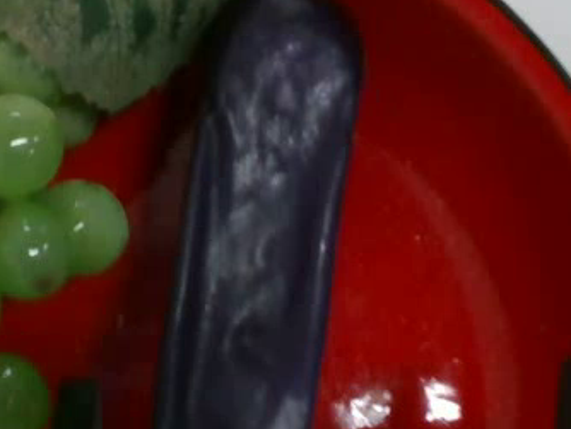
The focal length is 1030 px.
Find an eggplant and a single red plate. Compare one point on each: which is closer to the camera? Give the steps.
Eggplant: pixel (260, 264), depth ≈ 20.4 cm
Single red plate: pixel (465, 211), depth ≈ 23.8 cm
Comparison: 20.4 < 23.8
Closer: eggplant
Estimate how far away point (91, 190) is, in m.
0.208
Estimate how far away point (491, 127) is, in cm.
22.4
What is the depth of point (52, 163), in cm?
19.7
